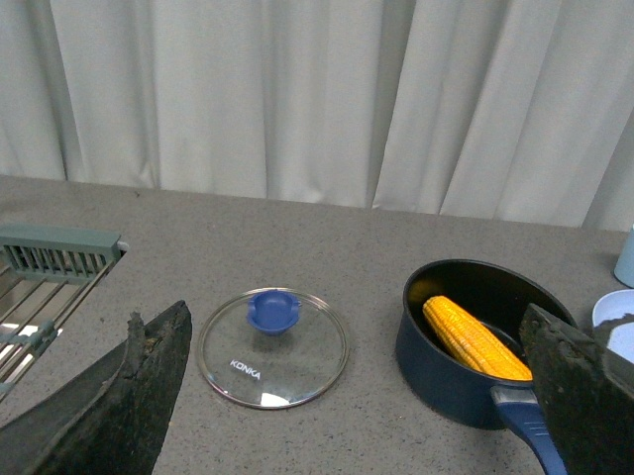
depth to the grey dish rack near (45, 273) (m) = 0.632
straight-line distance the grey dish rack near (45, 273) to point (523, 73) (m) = 0.802
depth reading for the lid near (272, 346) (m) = 0.447
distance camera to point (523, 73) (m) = 0.576
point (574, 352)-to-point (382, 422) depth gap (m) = 0.301
